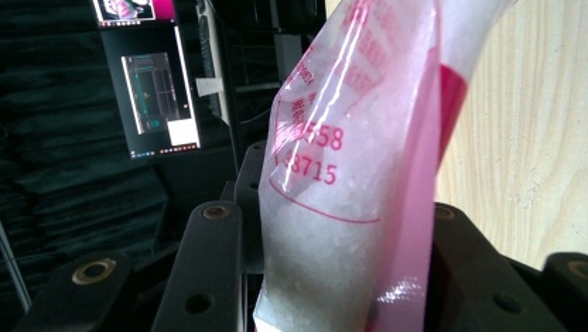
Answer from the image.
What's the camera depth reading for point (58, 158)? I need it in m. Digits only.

2.10

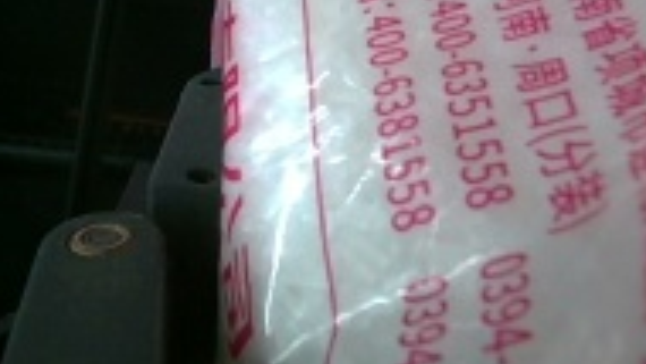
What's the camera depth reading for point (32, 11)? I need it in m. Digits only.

1.97

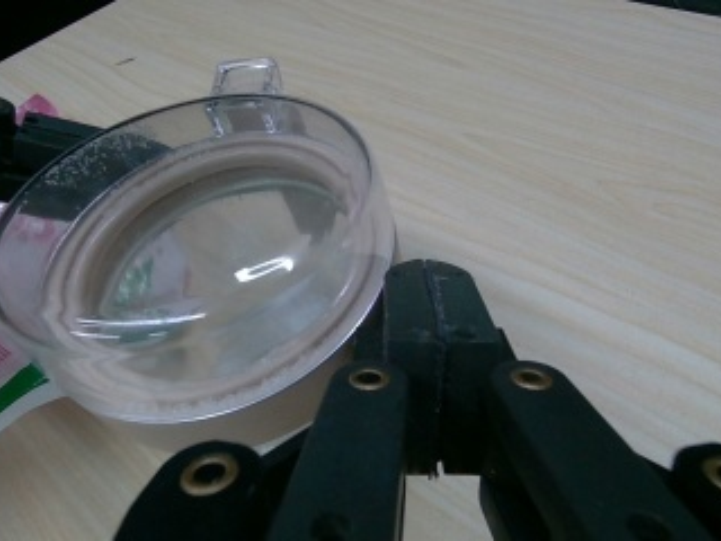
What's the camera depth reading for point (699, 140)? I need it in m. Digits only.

0.23

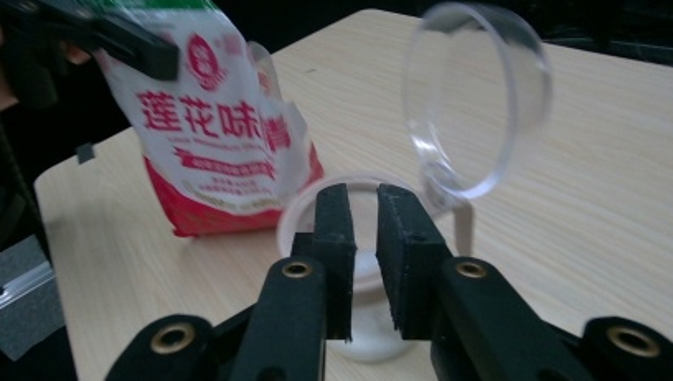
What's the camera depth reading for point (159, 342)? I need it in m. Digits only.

0.06

